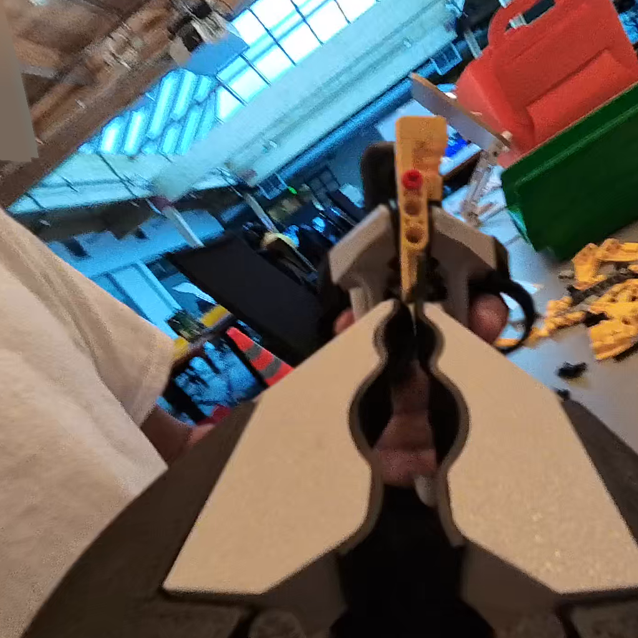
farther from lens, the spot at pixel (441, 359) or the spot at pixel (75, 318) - the spot at pixel (75, 318)
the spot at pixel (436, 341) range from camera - 112 mm
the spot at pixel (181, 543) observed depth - 72 mm
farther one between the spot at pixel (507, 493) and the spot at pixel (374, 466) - the spot at pixel (374, 466)
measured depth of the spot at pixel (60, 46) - 4935 mm
